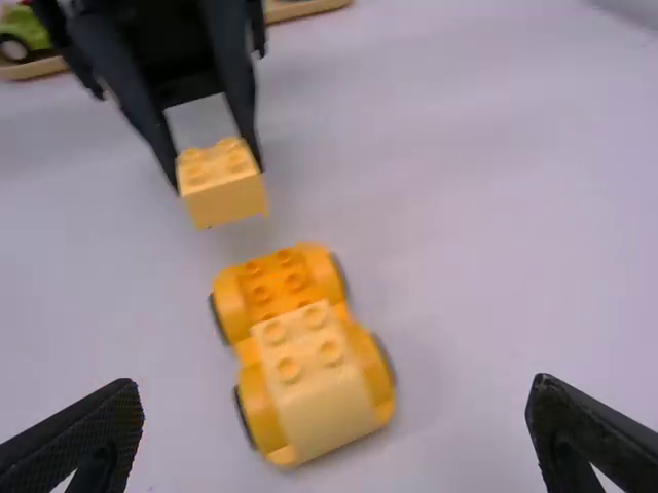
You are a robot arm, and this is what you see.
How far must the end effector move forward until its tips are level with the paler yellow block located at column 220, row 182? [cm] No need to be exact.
8
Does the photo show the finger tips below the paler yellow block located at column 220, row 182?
yes
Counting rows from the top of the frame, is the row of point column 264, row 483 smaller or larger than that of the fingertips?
larger
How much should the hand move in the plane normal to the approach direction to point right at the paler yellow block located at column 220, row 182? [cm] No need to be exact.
4 left, then 3 up
